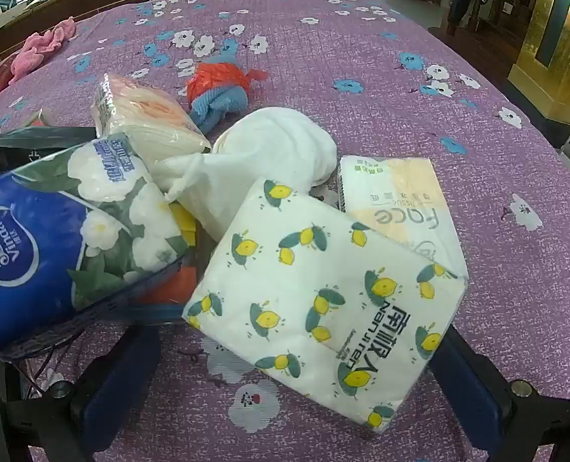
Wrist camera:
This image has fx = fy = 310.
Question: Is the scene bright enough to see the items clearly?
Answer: Yes, the scene is well lit and the items in the middle are easy to see.

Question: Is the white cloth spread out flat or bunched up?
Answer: The white cloth is bunched up.

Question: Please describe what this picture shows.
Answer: Gripper jaws are around a lemon-patterned tissue pack on a purple floral tablecloth, with other packs, a white cloth and small bundled items nearby.

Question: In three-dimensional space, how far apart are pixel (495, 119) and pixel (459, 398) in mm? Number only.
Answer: 212

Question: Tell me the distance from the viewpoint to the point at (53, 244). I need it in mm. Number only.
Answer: 66

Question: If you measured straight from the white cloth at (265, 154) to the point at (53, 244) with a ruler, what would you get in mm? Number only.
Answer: 88

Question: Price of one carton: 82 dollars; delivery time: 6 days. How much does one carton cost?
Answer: One carton costs 82 dollars.

